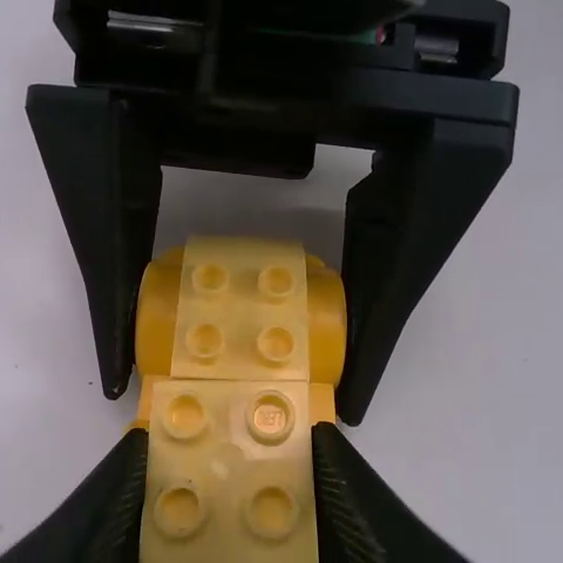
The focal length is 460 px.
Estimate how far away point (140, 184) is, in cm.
11.8
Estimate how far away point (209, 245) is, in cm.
11.4
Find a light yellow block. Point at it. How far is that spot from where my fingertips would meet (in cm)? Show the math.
Where the fingertips would meet: pixel (230, 452), depth ≈ 9.5 cm
Light yellow block: pixel (230, 493), depth ≈ 7.9 cm
Forward = object depth − fingertip depth = 7.9 − 9.5 = -1.6 cm
Right of the fingertips ≈ 0.0 cm
Down from the fingertips ≈ 0.1 cm
Total distance = √(forward² + right² + down²) = √((-1.6)² + 0.0² + 0.1²) = 1.6 cm
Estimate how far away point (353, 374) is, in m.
0.118
